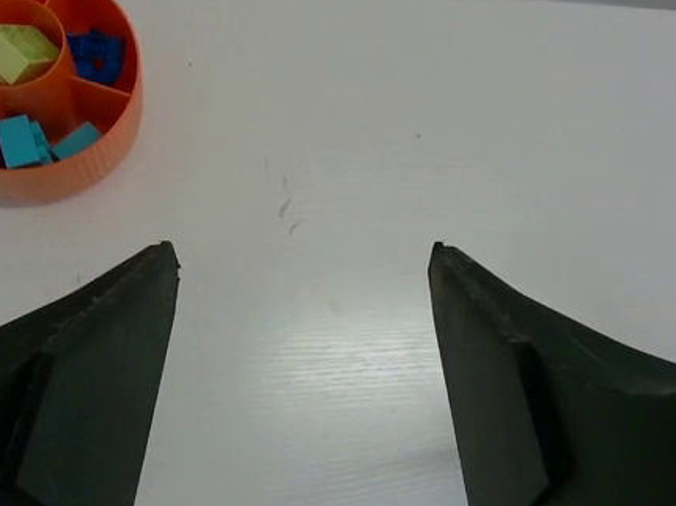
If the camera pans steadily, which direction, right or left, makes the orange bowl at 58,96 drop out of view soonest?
Right
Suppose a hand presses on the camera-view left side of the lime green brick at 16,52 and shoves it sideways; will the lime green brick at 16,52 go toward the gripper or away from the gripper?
Toward the gripper
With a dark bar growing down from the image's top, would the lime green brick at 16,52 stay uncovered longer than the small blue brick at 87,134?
No
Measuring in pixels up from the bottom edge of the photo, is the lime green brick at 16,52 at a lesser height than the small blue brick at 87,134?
No
